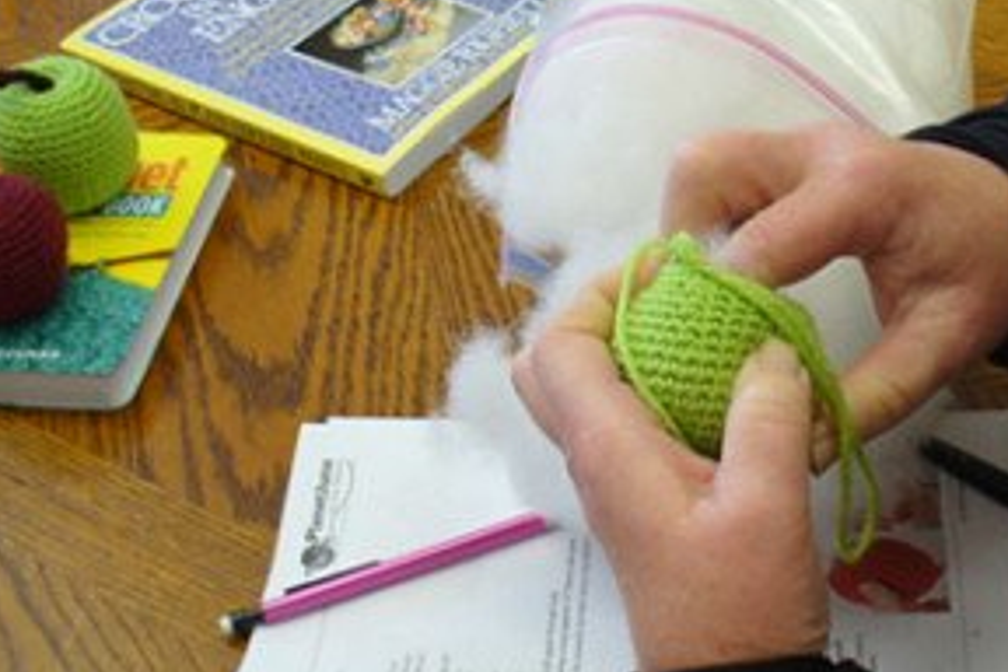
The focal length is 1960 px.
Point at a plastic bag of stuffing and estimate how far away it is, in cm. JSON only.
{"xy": [719, 64], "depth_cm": 77.5}
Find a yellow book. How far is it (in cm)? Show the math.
Position in the image: (330, 36)
Edges: (64, 40), (533, 36)
Size in the image = sqrt((533 - 64)^2 + (40 - 36)^2) = 469 px
Actual size: about 21.9 cm
Depth = focal length * actual size / size in the image = 1960 * 21.9 / 469 = 91.5 cm
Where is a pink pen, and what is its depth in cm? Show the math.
Position in the image: (383, 572)
Edges: (222, 628), (544, 519)
Size in the image = sqrt((544 - 222)^2 + (628 - 519)^2) = 340 px
Actual size: about 12.1 cm
Depth = focal length * actual size / size in the image = 1960 * 12.1 / 340 = 69.8 cm
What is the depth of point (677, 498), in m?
0.604
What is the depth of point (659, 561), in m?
0.600
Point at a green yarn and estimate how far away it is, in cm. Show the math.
Position in the image: (715, 348)
Edges: (628, 267), (880, 505)
Size in the image = sqrt((880 - 628)^2 + (505 - 267)^2) = 347 px
Actual size: about 11.3 cm
Depth = focal length * actual size / size in the image = 1960 * 11.3 / 347 = 63.8 cm
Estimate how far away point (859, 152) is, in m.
0.704
